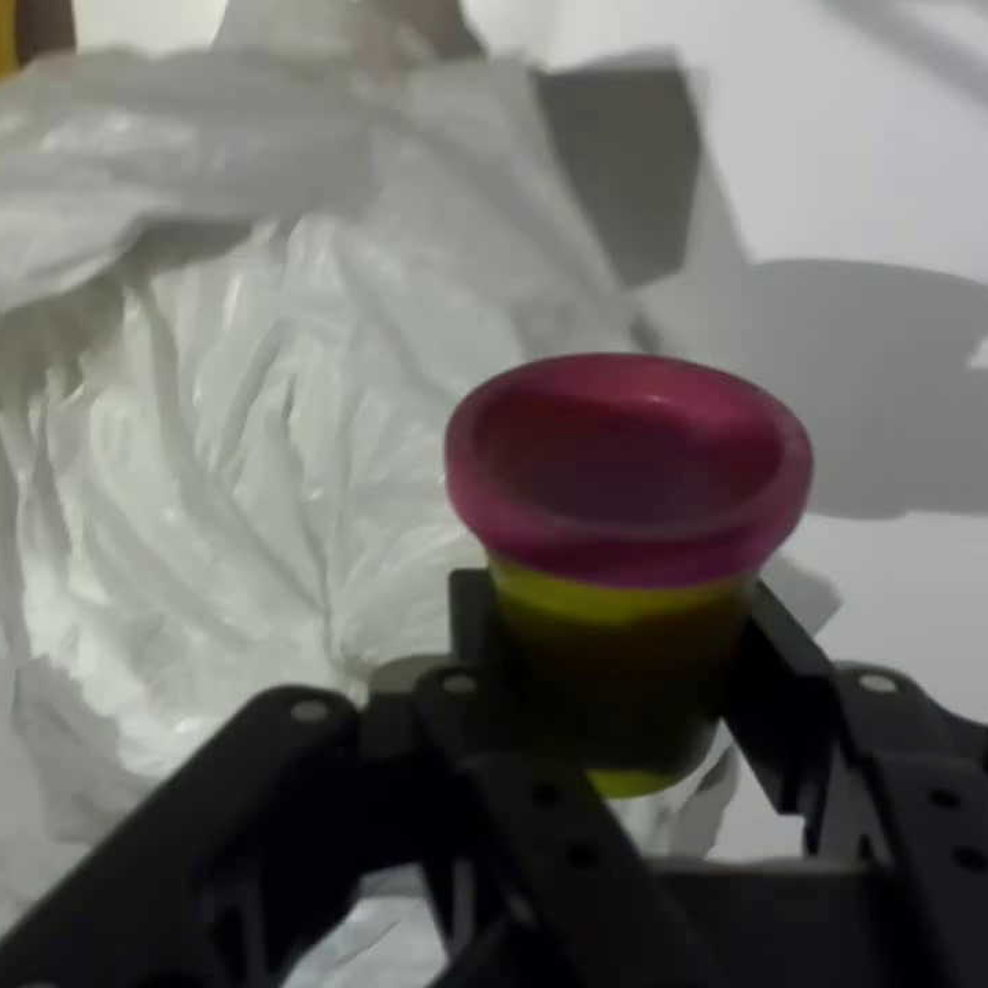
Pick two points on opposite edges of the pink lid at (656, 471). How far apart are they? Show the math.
Physical size ≈ 4.9 cm
Opposite edges: (446, 471), (811, 471)
Apparent size = 811 - 446 = 365 px
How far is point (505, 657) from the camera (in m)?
0.138
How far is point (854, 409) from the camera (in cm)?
25.6
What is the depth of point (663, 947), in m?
0.075
